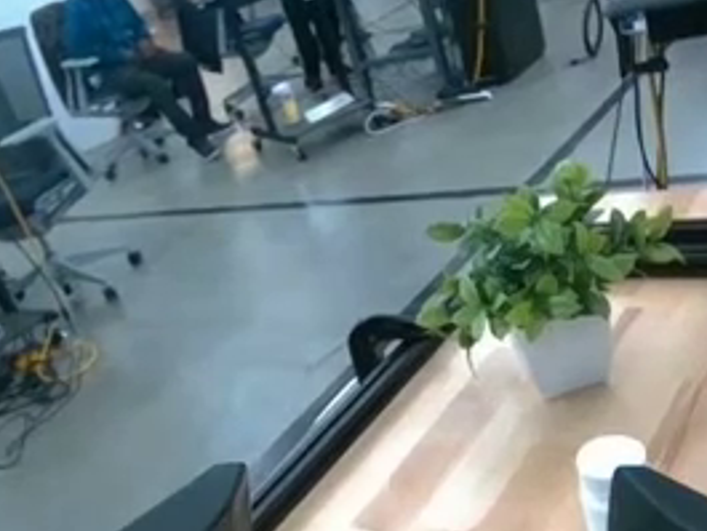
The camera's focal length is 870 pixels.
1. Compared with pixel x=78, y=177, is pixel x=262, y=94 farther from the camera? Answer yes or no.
yes
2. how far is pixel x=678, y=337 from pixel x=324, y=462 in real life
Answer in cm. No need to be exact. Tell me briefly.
Somewhere around 29 centimetres.
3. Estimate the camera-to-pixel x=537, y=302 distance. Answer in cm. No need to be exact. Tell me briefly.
Looks like 58 centimetres.
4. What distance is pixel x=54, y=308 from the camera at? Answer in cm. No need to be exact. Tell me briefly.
Estimated at 326 centimetres.
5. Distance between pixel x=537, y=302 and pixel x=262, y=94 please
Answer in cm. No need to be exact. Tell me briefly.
I get 378 centimetres.
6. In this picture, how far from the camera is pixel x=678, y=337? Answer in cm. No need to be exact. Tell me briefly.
Around 66 centimetres.
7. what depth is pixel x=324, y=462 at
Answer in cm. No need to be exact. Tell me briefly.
64 centimetres or so.
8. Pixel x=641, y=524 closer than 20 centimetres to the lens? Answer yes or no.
yes
